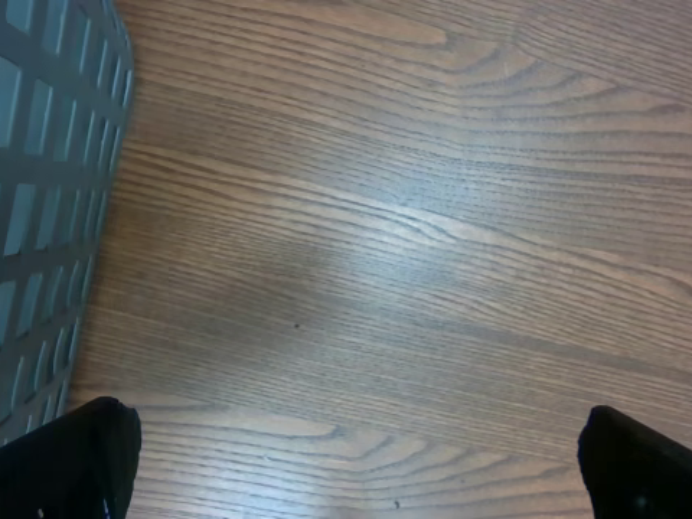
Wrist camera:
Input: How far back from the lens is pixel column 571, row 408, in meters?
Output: 0.349 m
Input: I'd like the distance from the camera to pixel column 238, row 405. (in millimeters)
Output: 326 mm
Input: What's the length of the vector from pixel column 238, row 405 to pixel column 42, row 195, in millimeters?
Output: 193 mm
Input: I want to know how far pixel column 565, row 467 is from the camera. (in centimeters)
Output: 35.3 cm
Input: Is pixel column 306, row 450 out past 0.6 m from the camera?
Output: nope
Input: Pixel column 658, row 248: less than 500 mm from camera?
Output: yep
